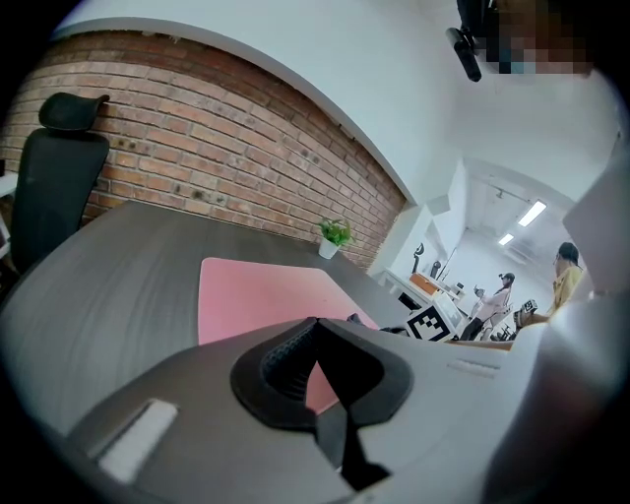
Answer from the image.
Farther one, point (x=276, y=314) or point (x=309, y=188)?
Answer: Farther: point (x=309, y=188)
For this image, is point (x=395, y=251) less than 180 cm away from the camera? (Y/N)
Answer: Y
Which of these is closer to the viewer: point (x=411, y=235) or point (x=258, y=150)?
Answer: Should be point (x=258, y=150).
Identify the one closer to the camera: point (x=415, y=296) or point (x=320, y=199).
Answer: Point (x=320, y=199) is closer to the camera.
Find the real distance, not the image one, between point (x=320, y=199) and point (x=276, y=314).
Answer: It comes to 68.1 cm.
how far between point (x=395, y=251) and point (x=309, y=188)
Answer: About 103.9 cm.
